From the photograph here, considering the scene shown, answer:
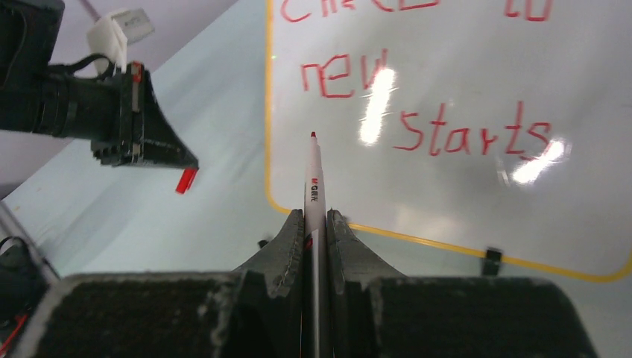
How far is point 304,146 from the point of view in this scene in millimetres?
351

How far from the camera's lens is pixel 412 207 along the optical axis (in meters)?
0.319

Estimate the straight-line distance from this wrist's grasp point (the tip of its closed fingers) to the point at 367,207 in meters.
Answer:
0.196

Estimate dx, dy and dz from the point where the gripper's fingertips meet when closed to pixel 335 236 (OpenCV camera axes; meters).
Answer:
(0.006, 0.001, -0.044)

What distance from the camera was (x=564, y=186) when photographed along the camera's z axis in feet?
0.859

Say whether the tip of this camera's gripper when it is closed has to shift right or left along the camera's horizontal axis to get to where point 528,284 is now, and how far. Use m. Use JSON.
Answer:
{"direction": "right", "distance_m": 0.023}

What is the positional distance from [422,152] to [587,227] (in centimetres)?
14.5

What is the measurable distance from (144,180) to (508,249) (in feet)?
1.631

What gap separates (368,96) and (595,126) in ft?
0.596

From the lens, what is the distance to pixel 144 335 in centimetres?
3.1

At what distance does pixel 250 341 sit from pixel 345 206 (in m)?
0.305

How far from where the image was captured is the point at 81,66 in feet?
1.011

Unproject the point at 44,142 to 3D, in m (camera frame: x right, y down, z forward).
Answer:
(-0.540, -0.074, 0.624)

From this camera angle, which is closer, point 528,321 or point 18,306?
point 528,321

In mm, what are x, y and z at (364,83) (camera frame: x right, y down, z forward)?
(44, -93, 309)

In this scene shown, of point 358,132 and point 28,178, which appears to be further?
point 28,178

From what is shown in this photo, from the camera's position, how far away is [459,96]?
278 millimetres

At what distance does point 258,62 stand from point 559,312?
0.634 meters

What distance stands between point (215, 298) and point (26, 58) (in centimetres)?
30.7

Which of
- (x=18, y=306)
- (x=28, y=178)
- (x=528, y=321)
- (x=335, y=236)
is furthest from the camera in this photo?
(x=28, y=178)

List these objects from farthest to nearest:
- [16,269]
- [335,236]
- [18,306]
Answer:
[16,269] > [18,306] > [335,236]

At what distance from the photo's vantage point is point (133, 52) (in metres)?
0.682

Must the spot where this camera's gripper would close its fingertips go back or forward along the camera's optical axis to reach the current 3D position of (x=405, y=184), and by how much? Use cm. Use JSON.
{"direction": "forward", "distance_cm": 16.7}

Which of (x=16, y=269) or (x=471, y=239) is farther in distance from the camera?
(x=16, y=269)

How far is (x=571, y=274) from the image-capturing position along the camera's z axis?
27.6cm

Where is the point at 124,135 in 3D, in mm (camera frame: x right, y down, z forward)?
(-186, -43, 303)

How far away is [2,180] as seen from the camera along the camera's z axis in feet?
1.956
